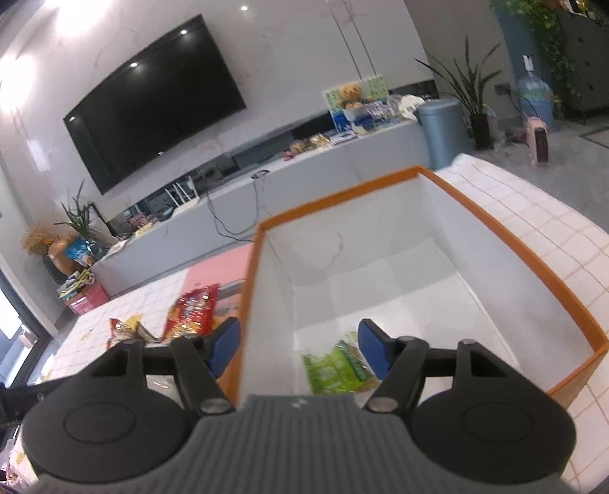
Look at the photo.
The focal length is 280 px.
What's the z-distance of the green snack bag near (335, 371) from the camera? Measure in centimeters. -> It's 23.0 centimeters away.
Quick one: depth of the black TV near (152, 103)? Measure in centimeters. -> About 135.1 centimeters from the camera.
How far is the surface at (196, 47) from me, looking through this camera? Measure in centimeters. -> Its depth is about 120.1 centimeters.
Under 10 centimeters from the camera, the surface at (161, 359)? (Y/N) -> Y
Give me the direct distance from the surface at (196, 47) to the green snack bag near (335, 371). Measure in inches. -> Somewhere around 67.7 inches.
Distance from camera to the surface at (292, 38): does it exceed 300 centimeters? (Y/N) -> N
